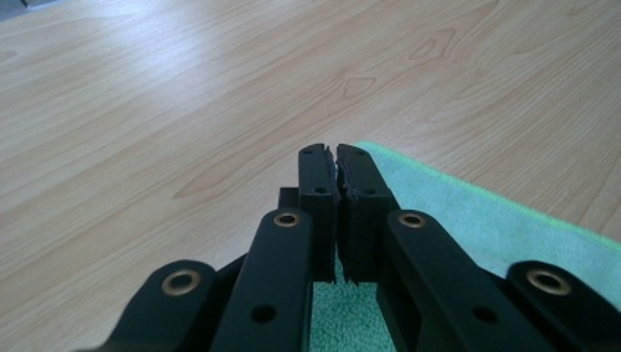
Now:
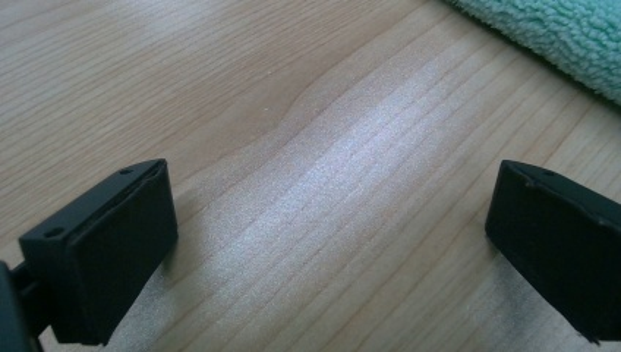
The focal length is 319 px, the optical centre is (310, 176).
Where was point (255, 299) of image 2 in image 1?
out of view
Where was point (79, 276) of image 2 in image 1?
on the gripper
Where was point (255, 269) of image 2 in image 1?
out of view
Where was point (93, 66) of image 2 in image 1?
out of view
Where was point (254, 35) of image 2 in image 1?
out of view
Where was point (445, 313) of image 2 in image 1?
out of view
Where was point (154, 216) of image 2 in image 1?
on the gripper
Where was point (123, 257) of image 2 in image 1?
on the gripper
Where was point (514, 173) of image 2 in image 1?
on the gripper
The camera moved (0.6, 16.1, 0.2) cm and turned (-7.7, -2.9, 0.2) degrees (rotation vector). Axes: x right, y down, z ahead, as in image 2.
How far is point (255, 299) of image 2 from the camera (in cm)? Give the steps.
In image 1: out of view, so can't triangulate
Depth by eye ≈ 8.8 cm
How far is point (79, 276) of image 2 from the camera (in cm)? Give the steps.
In image 1: it moves with the camera, so can't triangulate
Depth by eye ≈ 5.3 cm
